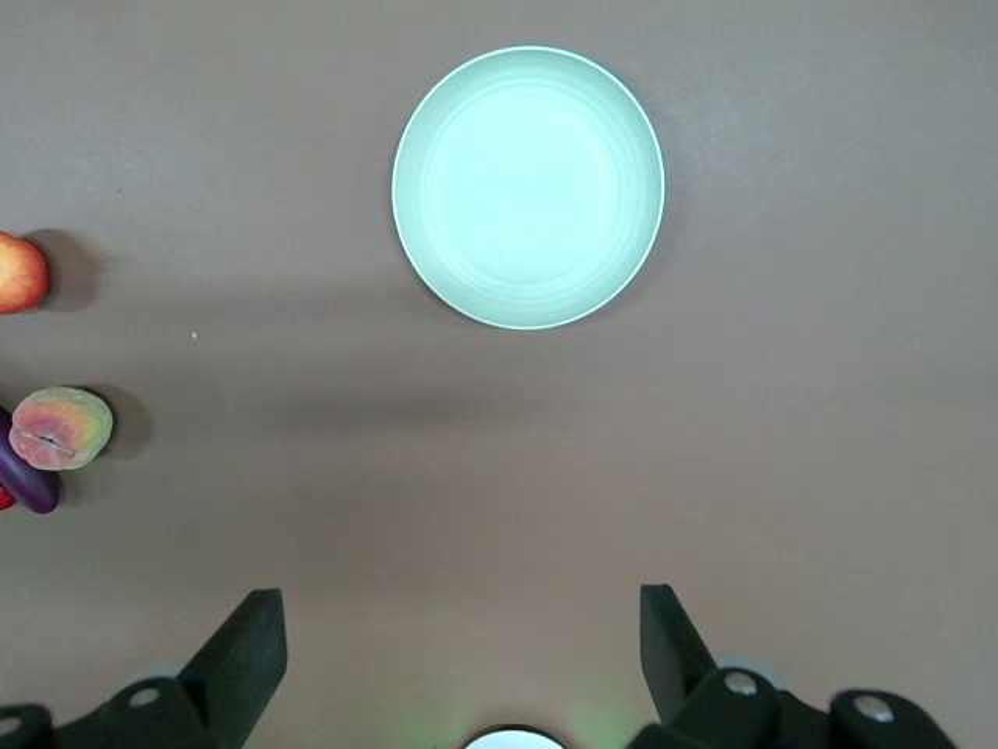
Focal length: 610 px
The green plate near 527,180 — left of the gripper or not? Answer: No.
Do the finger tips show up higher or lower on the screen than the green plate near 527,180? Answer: Lower.
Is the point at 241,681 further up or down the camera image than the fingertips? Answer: Down.
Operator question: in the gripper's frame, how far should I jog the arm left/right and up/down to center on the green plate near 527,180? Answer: Right: 36 millimetres and up: 186 millimetres.
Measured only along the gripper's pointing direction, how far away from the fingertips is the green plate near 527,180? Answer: Around 374 millimetres.
